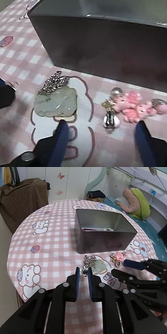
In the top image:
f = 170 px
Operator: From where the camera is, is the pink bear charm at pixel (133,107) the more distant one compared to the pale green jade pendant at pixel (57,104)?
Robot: No.
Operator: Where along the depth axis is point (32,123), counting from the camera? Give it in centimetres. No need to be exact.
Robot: ~16cm.
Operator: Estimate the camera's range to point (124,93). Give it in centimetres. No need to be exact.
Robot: ~14cm.
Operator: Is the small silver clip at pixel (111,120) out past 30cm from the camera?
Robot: No.
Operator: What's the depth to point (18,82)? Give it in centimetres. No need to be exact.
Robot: ~19cm.
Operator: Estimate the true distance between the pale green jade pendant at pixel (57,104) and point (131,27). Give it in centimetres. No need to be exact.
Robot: ~9cm.
